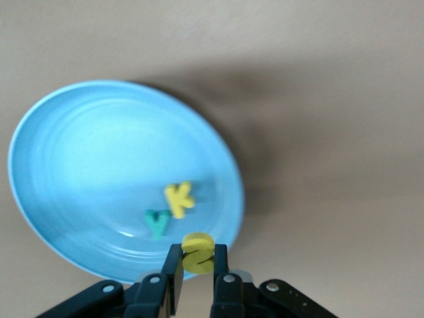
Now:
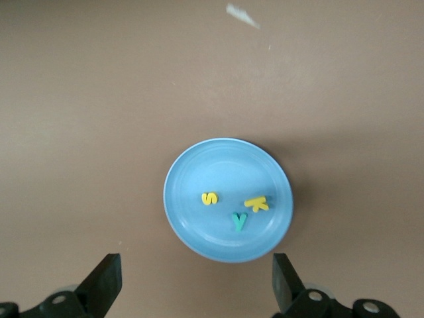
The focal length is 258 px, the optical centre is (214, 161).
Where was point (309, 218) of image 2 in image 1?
[269, 214]
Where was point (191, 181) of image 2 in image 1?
[67, 161]
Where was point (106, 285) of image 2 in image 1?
on the gripper
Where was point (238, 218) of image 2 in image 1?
[156, 219]
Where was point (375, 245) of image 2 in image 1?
[364, 247]
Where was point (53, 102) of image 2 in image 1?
out of view
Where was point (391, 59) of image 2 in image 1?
out of view
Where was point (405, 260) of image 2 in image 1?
[400, 264]
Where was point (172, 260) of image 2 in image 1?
[66, 275]
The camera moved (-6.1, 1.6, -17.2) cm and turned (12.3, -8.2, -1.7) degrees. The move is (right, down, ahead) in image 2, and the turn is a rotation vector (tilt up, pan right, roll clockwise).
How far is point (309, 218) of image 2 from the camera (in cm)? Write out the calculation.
Same point in image 1: (269, 214)
Lens distortion: small
Without the rotation = (269, 214) rotated by (-12.3, 8.2, 1.7) degrees = (312, 282)
Disparity in y = 282 - 218 = 64 px
Pixels from centre = 282 - 161 = 121 px
Depth = (focal length × move down - pixels from centre × move ahead) / disparity = (258 × 1.6 - 121 × (-17.2)) / 64 = (412.8 - (-2081.2)) / 64 = 2494 / 64 = 39.0 cm
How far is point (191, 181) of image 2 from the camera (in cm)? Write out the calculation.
Same point in image 1: (67, 161)
Lens distortion: small
Without the rotation = (67, 161) rotated by (-12.3, 8.2, 1.7) degrees = (109, 212)
Disparity in x = 109 - 191 = -82 px
Pixels from centre = 109 - 214 = -105 px
Depth = (focal length × move right - pixels from centre × move ahead) / disparity = (258 × (-6.1) - (-105) × (-17.2)) / (-82) = (-1573.8 - 1806) / (-82) = -3379.8 / (-82) = 41.2 cm
